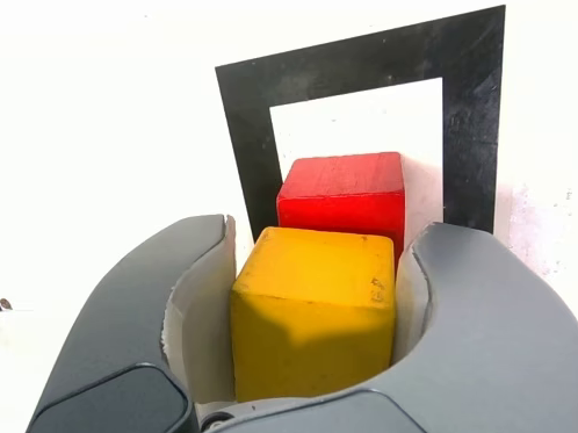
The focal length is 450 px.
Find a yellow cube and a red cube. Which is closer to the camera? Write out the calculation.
Yellow cube: at (313, 291), depth ≈ 11.0 cm
Red cube: at (337, 193), depth ≈ 14.5 cm
Comparison: 11.0 < 14.5
Closer to the camera: yellow cube
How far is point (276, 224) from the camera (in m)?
0.199
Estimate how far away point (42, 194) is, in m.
0.223
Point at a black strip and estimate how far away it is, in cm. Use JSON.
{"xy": [459, 48], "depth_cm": 14.8}
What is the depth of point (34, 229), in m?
0.236
